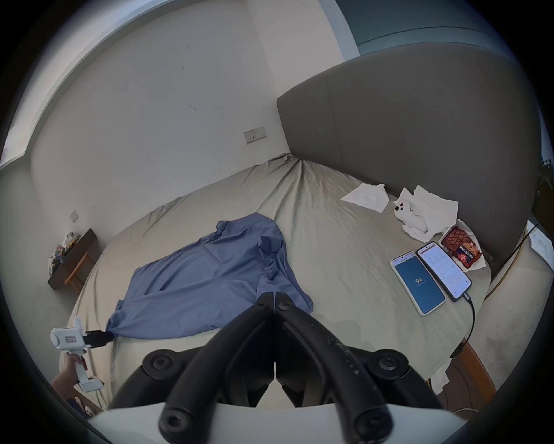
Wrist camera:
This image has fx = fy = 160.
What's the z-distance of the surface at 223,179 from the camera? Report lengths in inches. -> About 49.4 in.
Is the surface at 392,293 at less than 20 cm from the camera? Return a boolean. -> False
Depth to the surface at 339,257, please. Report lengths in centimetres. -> About 36.9 cm.
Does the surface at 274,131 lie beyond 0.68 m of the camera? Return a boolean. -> True
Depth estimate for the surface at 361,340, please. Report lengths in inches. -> About 8.3 in.
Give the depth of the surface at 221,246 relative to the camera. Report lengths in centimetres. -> About 53.1 cm.
